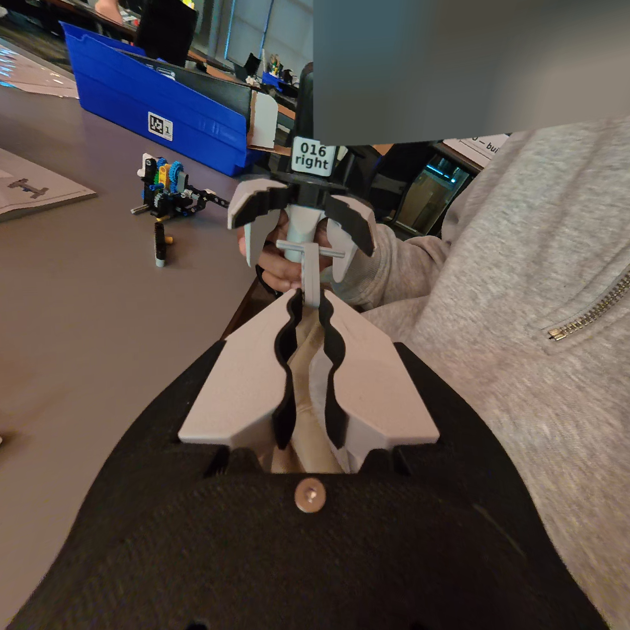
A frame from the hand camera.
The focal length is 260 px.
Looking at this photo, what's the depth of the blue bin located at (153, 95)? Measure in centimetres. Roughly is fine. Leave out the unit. 43
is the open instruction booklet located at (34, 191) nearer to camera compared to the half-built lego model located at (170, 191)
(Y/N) Y
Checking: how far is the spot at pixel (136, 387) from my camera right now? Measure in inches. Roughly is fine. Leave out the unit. 6
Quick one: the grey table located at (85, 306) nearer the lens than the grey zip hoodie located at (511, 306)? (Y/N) N
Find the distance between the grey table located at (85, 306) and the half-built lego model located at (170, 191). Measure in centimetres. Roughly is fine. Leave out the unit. 19
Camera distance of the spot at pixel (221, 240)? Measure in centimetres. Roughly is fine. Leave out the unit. 32
